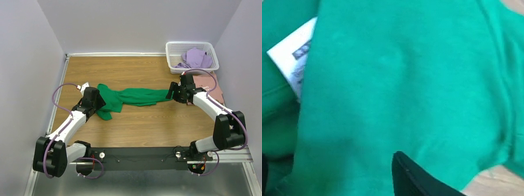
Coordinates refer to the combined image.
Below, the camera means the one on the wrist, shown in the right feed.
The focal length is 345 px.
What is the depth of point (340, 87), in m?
0.17
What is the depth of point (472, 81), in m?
0.20
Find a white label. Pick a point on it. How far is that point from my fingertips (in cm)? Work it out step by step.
Where the fingertips would meet: at (328, 155), depth ≈ 14.9 cm
White label: at (293, 60), depth ≈ 15.8 cm
Forward = object depth - fingertip depth = 15.8 - 14.9 = 0.9 cm
Right of the fingertips ≈ -1.7 cm
Down from the fingertips ≈ -4.3 cm
Distance = √(forward² + right² + down²) = √(0.9² + (-1.7)² + (-4.3)²) = 4.7 cm
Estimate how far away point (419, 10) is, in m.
0.18
